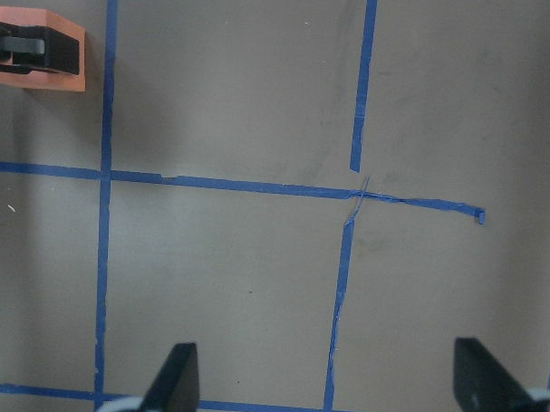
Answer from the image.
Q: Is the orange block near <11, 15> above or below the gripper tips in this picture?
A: Above.
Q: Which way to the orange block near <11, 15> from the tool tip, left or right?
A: Left.
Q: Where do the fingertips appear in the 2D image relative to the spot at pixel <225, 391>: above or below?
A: Above.
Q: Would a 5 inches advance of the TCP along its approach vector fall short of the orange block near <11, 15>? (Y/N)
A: Y.
